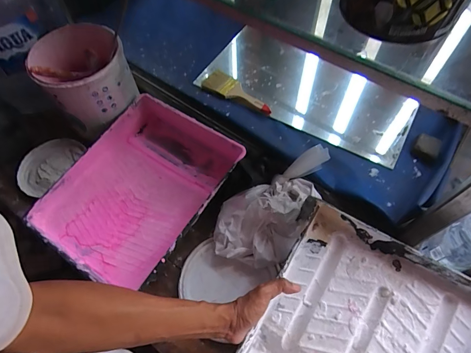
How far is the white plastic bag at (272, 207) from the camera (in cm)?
56.2
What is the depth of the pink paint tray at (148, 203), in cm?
62.4
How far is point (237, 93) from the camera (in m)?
0.714
